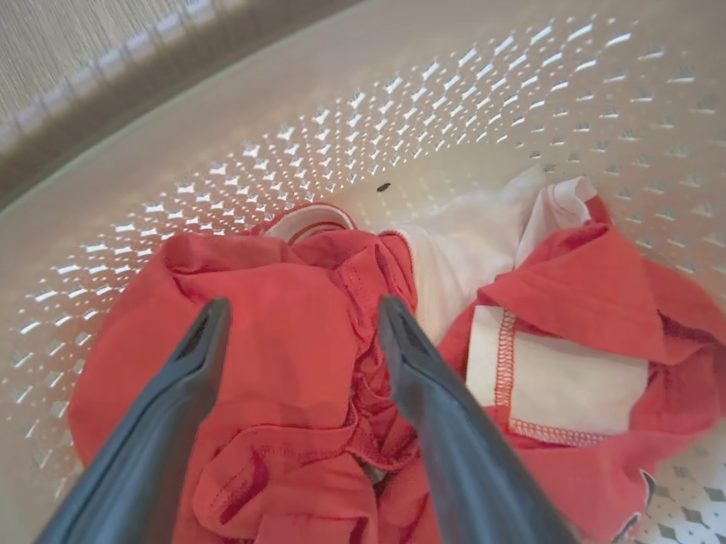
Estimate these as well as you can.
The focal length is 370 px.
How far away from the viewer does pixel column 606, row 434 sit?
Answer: Close to 16.6 cm.
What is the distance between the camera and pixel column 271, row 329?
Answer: Approximately 15.6 cm.
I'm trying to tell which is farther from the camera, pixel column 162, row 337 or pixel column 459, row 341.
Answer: Pixel column 459, row 341, by depth.
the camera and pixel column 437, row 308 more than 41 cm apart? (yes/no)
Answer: No
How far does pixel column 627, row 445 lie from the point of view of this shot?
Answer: Looks like 15.7 cm.
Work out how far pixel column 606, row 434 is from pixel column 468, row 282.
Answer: Approximately 8.7 cm.
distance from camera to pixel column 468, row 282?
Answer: Depth: 20.5 cm.
